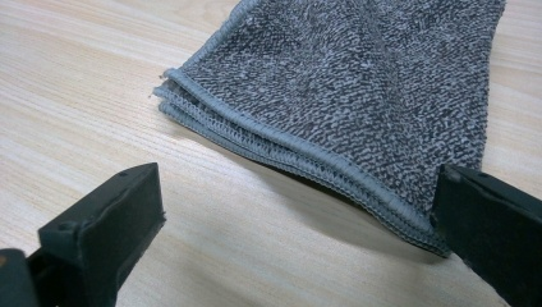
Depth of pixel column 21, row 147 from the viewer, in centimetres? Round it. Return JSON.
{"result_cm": 14}
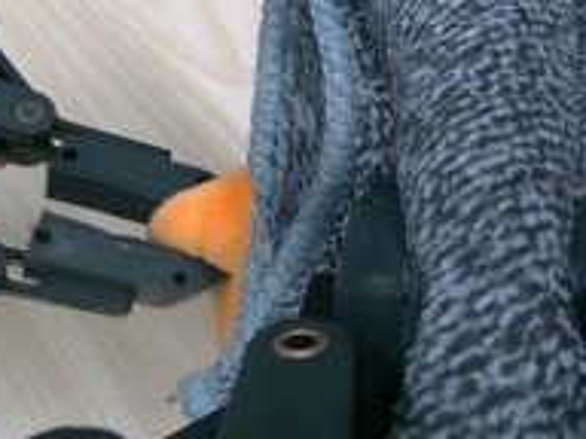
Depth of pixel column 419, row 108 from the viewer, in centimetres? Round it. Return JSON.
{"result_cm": 9}
